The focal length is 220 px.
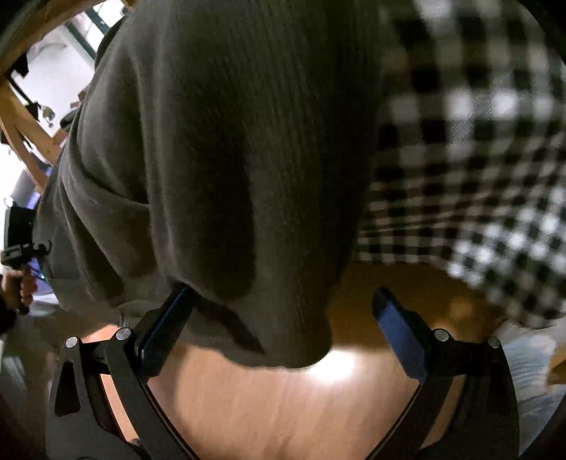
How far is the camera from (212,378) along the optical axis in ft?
1.47

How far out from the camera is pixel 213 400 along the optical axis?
411 mm

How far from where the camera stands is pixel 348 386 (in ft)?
1.04

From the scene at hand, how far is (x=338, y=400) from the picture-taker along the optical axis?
12.36 inches

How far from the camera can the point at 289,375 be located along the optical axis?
0.38m

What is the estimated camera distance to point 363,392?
30.2 cm

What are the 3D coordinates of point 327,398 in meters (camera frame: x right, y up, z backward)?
(0.085, -0.331, -0.324)

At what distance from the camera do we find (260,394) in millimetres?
383

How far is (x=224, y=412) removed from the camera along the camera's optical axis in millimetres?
383

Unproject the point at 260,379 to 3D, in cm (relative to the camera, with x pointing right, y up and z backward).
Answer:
(-5.1, -33.8, -40.3)

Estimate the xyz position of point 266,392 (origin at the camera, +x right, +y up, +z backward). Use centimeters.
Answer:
(-3.8, -36.0, -38.1)

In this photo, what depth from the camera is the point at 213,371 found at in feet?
1.51
